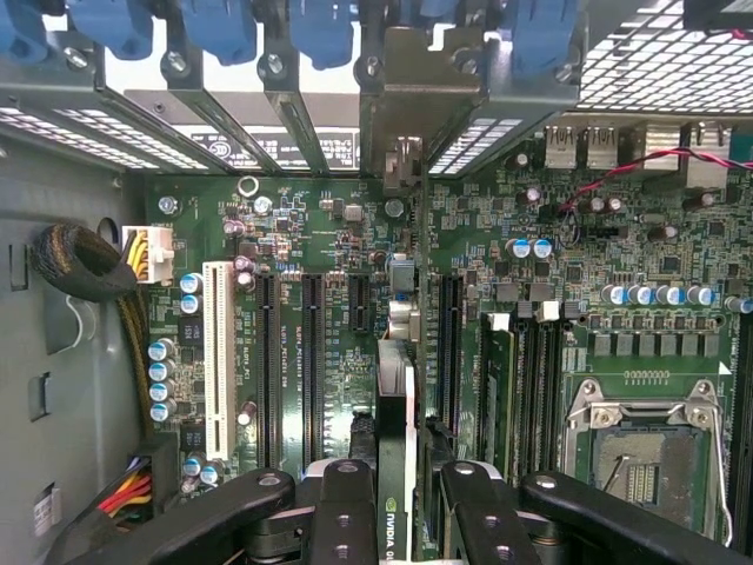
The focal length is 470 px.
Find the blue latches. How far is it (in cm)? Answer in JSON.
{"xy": [222, 27], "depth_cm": 8.4}
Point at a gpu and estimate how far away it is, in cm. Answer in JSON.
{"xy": [398, 412], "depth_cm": 13.1}
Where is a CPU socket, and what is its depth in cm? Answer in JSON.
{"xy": [640, 452], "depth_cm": 21.9}
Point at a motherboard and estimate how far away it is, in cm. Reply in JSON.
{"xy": [317, 223], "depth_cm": 20.8}
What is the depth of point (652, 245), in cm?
21.3
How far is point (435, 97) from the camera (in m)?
0.100
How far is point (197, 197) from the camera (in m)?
0.204
